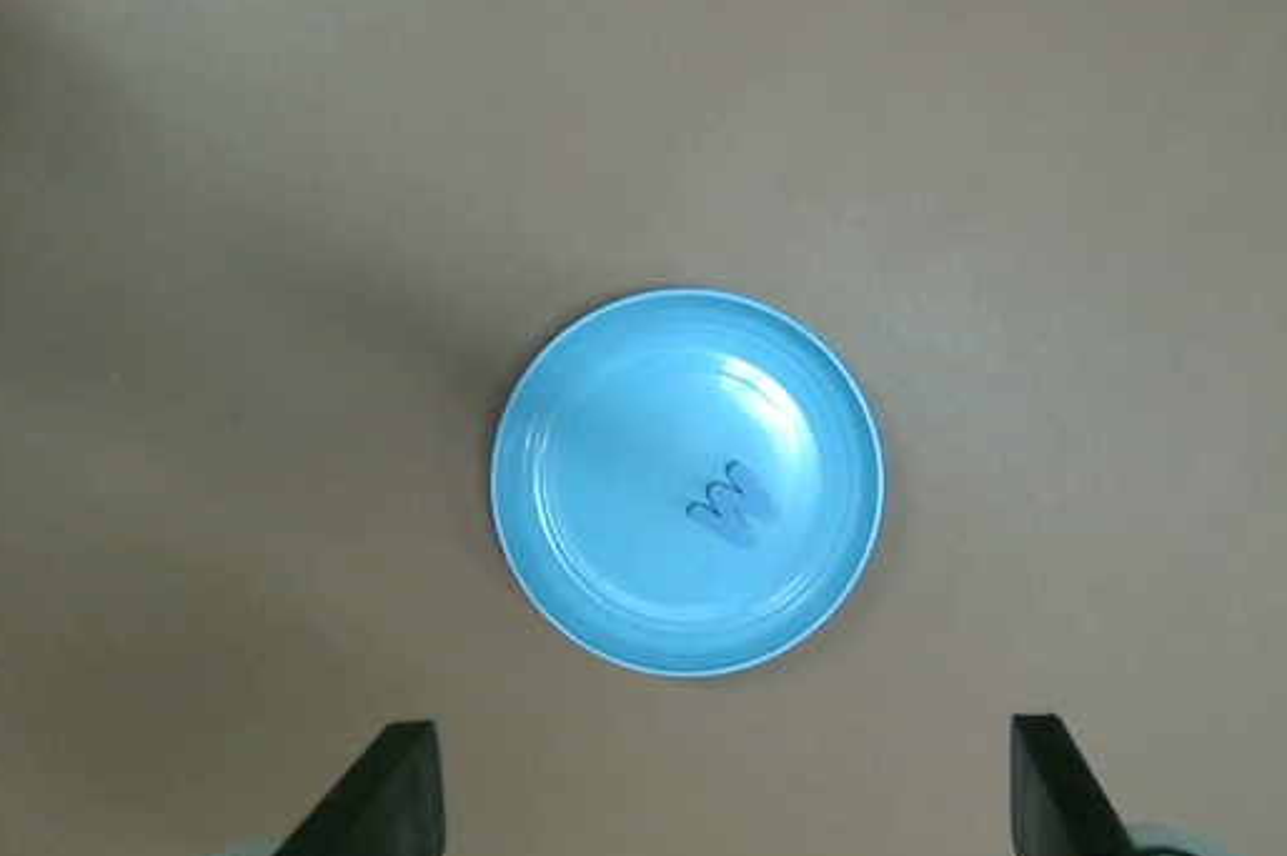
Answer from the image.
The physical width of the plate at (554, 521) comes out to 0.198m.
